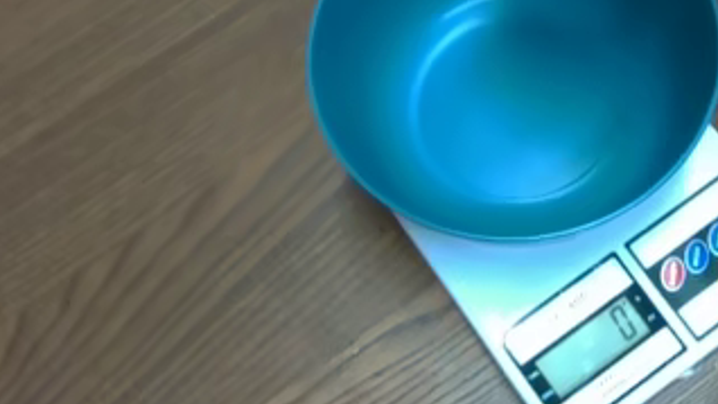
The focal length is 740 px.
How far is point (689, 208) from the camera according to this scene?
327mm

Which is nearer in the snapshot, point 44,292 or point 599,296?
point 599,296

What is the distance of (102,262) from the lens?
16.39 inches

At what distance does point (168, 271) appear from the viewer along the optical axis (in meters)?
0.405

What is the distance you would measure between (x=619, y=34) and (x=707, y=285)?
0.417 feet

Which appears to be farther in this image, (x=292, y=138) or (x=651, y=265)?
(x=292, y=138)

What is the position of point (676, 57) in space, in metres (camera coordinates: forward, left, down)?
(0.305, -0.139, -0.064)

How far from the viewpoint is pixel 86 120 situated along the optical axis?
0.451m

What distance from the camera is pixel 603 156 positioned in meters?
0.334

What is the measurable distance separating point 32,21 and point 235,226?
7.66 inches

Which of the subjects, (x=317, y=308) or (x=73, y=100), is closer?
(x=317, y=308)

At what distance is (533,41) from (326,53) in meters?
0.109

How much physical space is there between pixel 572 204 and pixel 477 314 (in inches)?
2.66

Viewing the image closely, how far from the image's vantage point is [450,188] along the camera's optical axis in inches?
13.53

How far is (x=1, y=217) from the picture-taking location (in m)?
0.441

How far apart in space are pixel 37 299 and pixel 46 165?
7.6cm

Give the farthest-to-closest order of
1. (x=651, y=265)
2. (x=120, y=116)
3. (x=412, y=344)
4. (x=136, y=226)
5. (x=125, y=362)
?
1. (x=120, y=116)
2. (x=136, y=226)
3. (x=125, y=362)
4. (x=412, y=344)
5. (x=651, y=265)

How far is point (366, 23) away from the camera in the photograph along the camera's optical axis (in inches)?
13.29

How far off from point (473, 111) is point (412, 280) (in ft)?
0.295

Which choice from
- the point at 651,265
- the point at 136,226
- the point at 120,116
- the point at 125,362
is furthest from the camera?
the point at 120,116

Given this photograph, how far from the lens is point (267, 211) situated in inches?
15.88

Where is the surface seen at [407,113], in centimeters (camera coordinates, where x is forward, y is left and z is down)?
(35.5, -2.4, -4.2)

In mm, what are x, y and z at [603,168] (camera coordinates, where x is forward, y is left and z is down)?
(332, -115, -16)
